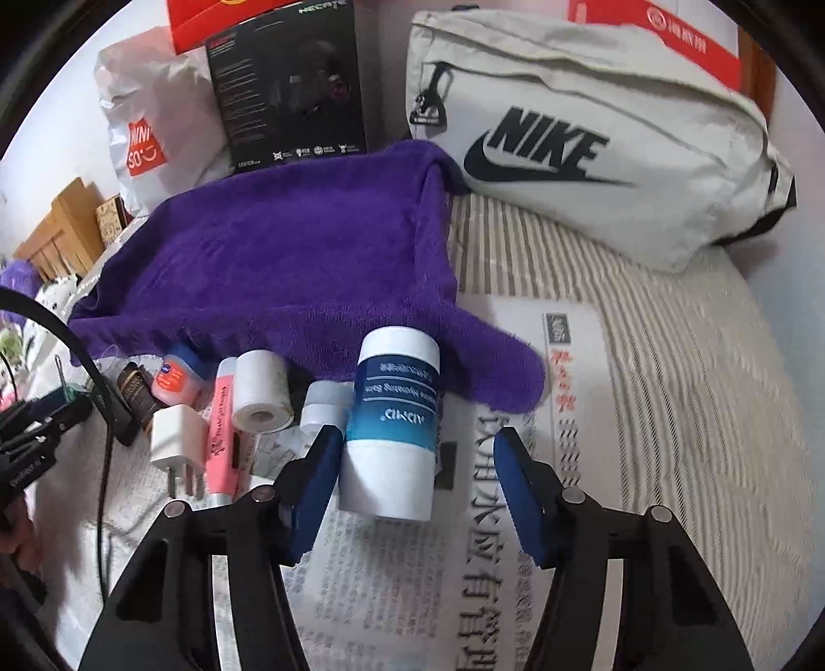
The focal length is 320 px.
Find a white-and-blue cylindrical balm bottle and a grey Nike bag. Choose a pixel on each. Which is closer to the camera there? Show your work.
White-and-blue cylindrical balm bottle: pixel (388, 467), depth ≈ 10.2 cm
Grey Nike bag: pixel (597, 129), depth ≈ 16.1 cm
Depths: 10.2 < 16.1
Closer: white-and-blue cylindrical balm bottle
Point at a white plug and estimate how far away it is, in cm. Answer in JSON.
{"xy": [179, 429], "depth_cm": 11.7}
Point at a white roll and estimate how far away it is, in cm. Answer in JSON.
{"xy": [262, 409], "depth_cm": 12.7}
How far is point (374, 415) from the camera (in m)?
0.11
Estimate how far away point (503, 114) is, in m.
0.20
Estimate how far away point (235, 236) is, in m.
0.24
